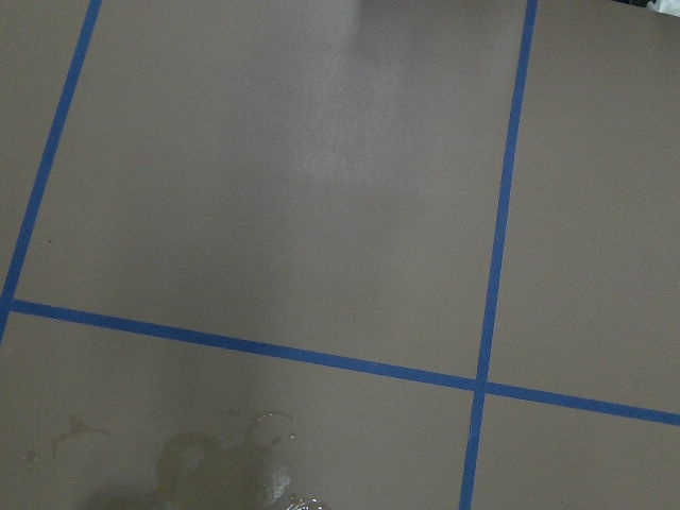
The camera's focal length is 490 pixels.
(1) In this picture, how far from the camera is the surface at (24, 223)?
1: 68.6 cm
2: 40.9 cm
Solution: 2
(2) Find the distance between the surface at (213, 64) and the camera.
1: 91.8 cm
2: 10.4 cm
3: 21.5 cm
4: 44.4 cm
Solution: 4
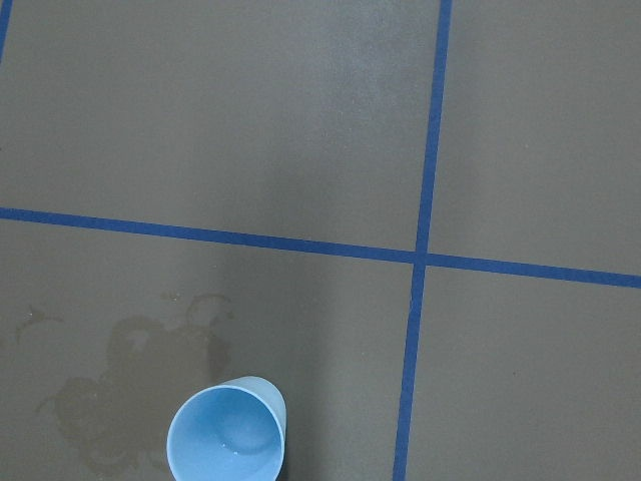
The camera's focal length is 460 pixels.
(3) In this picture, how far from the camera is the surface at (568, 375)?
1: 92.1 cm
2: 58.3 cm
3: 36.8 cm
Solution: 3
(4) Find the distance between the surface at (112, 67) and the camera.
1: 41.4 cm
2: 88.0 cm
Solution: 1
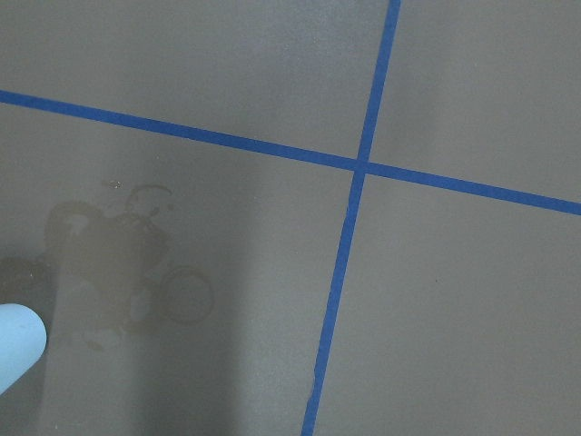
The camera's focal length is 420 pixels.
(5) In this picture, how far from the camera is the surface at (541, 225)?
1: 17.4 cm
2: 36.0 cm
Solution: 2
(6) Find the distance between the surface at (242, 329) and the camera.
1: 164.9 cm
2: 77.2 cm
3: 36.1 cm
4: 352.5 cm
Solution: 3
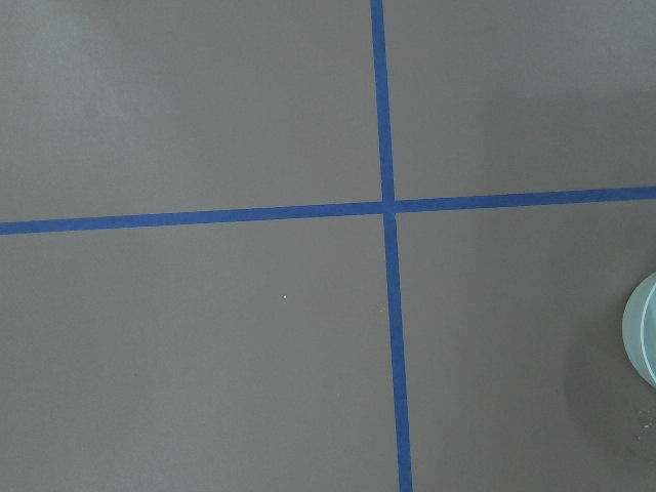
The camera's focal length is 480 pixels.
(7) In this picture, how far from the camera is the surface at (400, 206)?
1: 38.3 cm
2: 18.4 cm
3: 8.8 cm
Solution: 1
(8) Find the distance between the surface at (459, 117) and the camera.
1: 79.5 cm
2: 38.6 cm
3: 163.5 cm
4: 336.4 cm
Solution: 2
